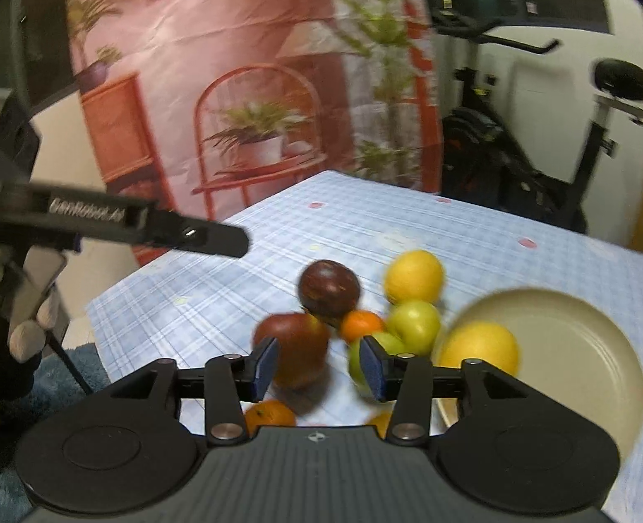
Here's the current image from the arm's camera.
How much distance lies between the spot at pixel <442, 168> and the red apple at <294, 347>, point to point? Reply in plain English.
It's about 1242 mm.

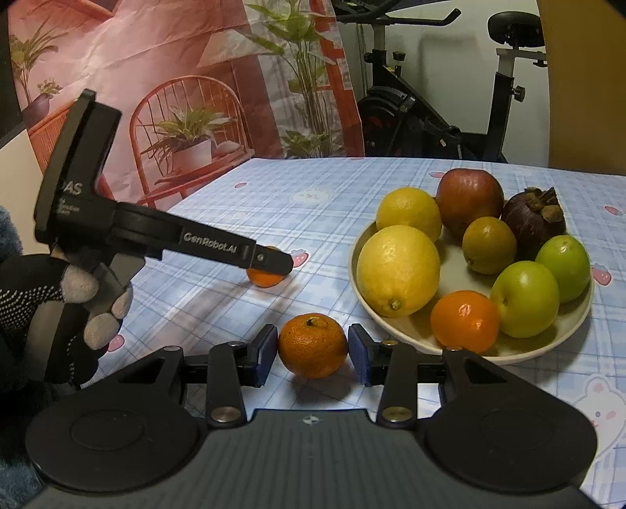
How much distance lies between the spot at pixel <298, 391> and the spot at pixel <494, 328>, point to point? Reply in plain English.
It's about 120 mm.

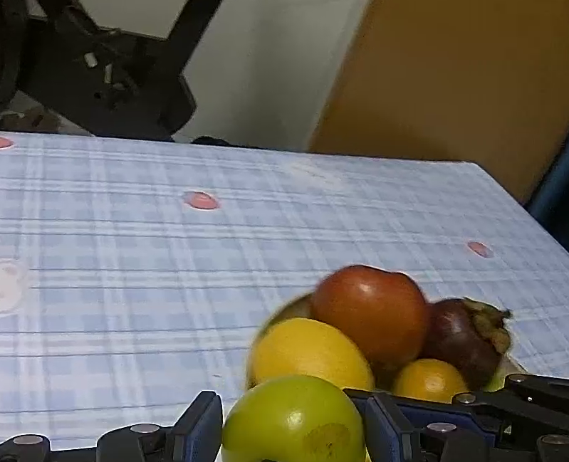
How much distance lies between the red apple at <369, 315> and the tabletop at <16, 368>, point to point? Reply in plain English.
It's about 183 mm.

